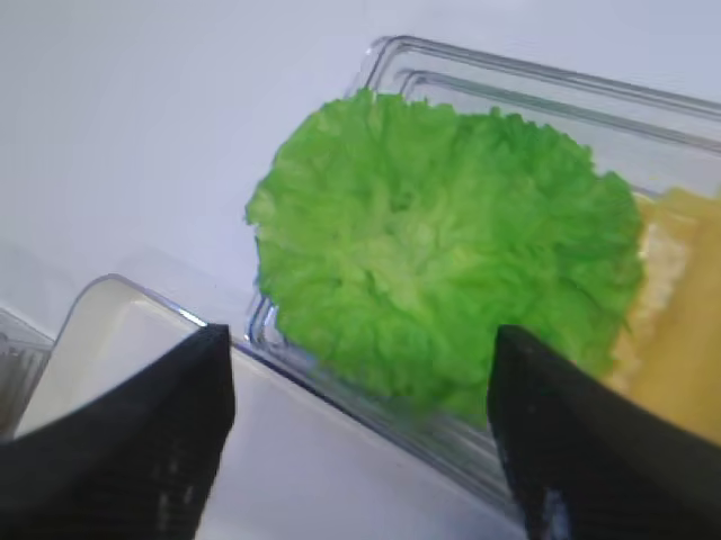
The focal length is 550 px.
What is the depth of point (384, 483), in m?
0.242
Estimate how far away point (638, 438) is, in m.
0.073
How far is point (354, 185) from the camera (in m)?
0.215
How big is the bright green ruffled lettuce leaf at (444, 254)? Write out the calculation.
Real size: about 13.8 cm
Edges: (258, 186), (623, 319)
Size in pixels = sqrt((623 - 258)^2 + (319 - 186)^2) = 388 px
